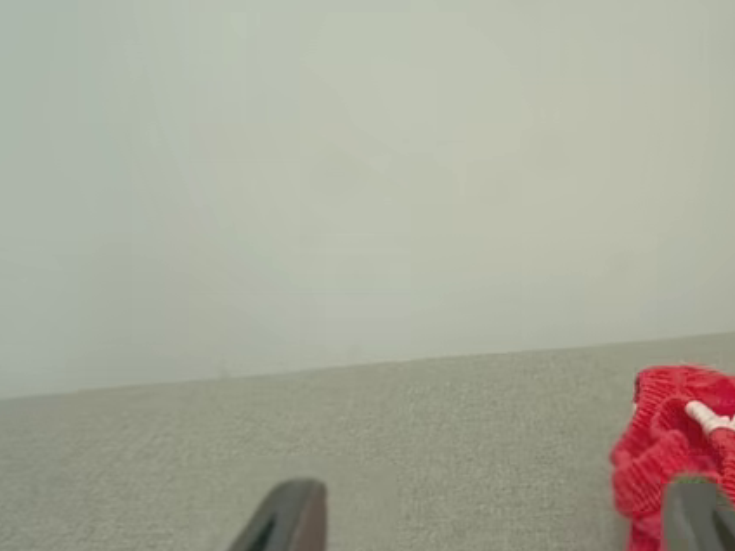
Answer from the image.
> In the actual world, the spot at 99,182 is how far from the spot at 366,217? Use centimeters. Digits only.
18
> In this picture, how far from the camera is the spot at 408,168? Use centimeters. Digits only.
60
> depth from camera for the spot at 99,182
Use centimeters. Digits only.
64
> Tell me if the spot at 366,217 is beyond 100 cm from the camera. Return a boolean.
False
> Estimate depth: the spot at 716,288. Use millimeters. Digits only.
595
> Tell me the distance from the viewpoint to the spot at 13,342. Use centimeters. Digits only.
70
